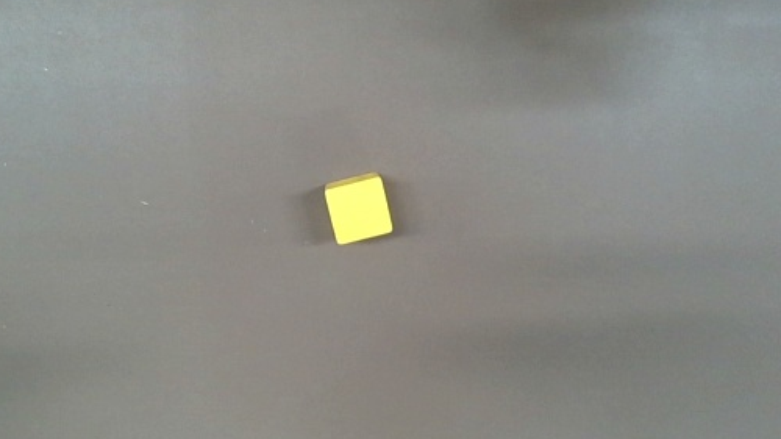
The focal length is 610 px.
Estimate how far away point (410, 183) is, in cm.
56.2
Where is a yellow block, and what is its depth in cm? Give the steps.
Position in the image: (356, 199)
Edge pixels: (351, 179), (366, 238)
Apparent size = √((366 − 351)² + (238 − 179)²) = 61 px
Physical size ≈ 5.2 cm
Distance from the camera = focal length × physical size / apparent size = 610 × 5.2 / 61 = 52.0 cm
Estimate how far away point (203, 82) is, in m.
0.54
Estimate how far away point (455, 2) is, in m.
0.53
